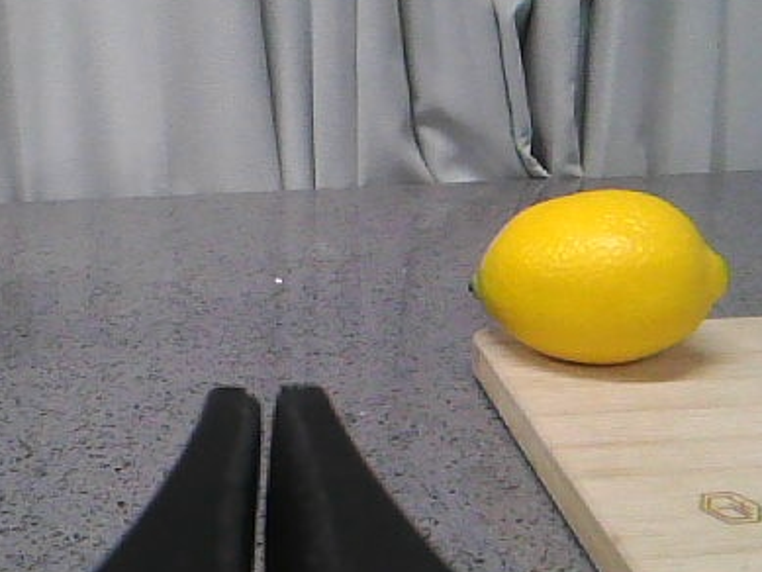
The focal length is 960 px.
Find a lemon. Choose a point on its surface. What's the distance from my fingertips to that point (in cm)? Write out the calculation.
Where the fingertips would meet: at (264, 456), depth ≈ 11.6 cm
Lemon: at (602, 275), depth ≈ 35.0 cm
Ahead = object depth - fingertip depth = 35.0 - 11.6 = 23.4 cm
Right of the fingertips ≈ 12.1 cm
Down from the fingertips ≈ 0.1 cm
Distance = √(ahead² + right² + down²) = √(23.4² + 12.1² + 0.1²) = 26.3 cm
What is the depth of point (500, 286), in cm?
37.5
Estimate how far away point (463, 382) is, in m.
0.409
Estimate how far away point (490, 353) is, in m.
0.391
